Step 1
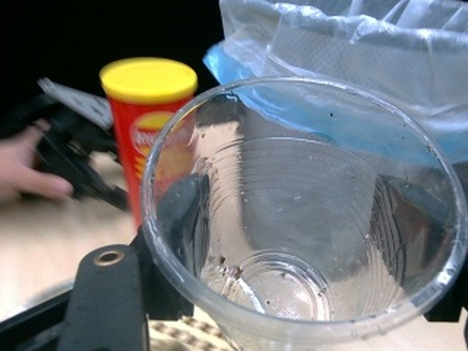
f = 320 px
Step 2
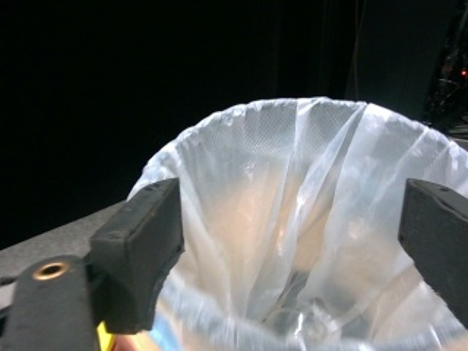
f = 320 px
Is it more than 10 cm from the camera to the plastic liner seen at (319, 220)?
yes

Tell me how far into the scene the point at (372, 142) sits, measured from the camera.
about 27.0 cm

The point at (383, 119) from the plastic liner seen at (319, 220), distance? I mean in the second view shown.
about 11.7 cm

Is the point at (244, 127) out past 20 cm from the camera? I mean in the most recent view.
yes

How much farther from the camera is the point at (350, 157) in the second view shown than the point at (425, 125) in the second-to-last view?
9.5 cm

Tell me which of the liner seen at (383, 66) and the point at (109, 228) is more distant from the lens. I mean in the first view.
the point at (109, 228)

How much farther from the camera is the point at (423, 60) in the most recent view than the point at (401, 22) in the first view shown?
105.4 cm

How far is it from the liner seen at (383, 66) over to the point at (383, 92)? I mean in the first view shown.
about 1.6 cm

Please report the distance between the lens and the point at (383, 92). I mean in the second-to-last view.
about 18.8 cm

